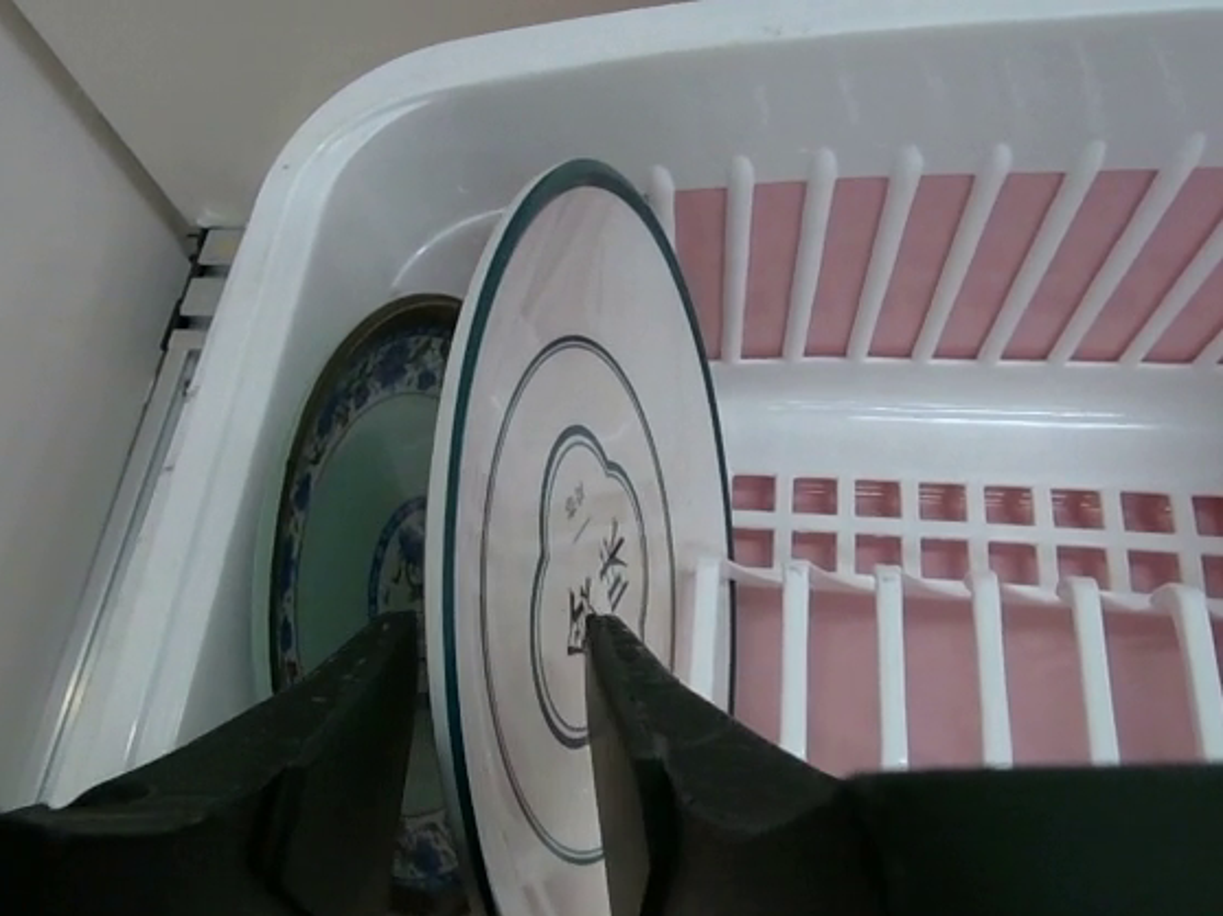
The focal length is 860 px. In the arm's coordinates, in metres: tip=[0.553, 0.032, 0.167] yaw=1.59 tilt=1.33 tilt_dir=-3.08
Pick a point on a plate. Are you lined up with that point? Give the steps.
Plate: pixel (577, 476)
Where the gripper would land if it went straight down: (494, 631)
Offset right in the image ≈ 0.014 m
Offset up in the image ≈ 0.038 m
Image right, in the arm's axes = (cos(yaw), sin(yaw)) = (cos(1.59), sin(1.59)) = (-0.019, 1.000)
Image up, in the arm's axes = (-sin(yaw), cos(yaw)) = (-1.000, -0.019)
Move = offset right * image right + offset up * image up = 0.014 * (-0.019, 1.000) + 0.038 * (-1.000, -0.019) = (-0.038, 0.013) m
New position = tip + move = (0.553, 0.032) + (-0.038, 0.013) = (0.515, 0.045) m
Length of the move = sqrt((-0.038)^2 + 0.013^2) = 0.040 m
Lined up (within 0.02 m)? 0.040 >= 0.02, so no
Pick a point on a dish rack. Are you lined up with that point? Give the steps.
Dish rack: pixel (943, 213)
Where the gripper would land if it went straight down: (494, 631)
Offset right in the image ≈ 0.107 m
Offset up in the image ≈ 0.119 m
Image right, in the arm's axes = (cos(yaw), sin(yaw)) = (cos(1.59), sin(1.59)) = (-0.019, 1.000)
Image up, in the arm's axes = (-sin(yaw), cos(yaw)) = (-1.000, -0.019)
Move = offset right * image right + offset up * image up = 0.107 * (-0.019, 1.000) + 0.119 * (-1.000, -0.019) = (-0.121, 0.105) m
New position = tip + move = (0.553, 0.032) + (-0.121, 0.105) = (0.432, 0.137) m
Length of the move = sqrt((-0.121)^2 + 0.105^2) = 0.160 m
Lined up (within 0.02 m)? 0.160 >= 0.02, so no
